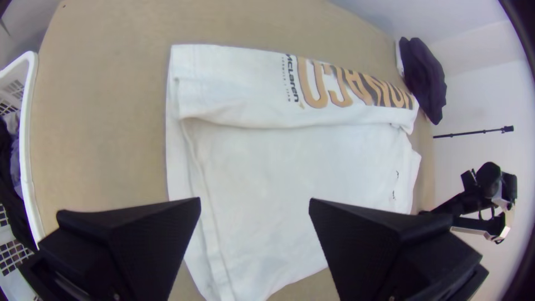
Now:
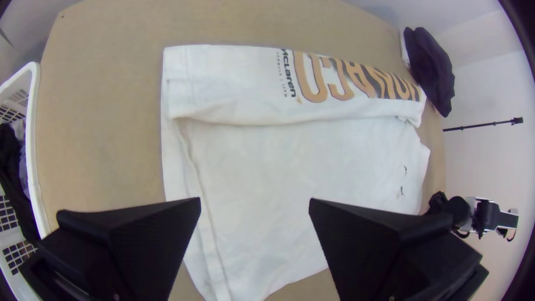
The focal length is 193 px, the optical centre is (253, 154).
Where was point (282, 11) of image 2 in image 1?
[286, 17]
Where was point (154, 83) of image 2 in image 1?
[160, 81]
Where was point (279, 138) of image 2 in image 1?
[282, 141]
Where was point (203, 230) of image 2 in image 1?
[207, 232]
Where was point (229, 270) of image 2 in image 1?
[232, 272]
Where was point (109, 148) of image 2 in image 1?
[110, 146]
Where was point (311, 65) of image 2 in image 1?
[313, 71]
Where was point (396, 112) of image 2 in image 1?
[390, 119]
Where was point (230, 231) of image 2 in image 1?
[234, 232]
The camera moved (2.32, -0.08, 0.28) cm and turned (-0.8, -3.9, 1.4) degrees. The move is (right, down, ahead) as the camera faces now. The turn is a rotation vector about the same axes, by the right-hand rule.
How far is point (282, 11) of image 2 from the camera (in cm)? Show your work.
In image 1: (286, 17)
Lens distortion: too large to triangulate
Depth ≈ 28.3 cm
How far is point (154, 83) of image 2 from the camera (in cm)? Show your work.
In image 1: (160, 81)
Lens distortion: too large to triangulate
Depth ≈ 21.5 cm
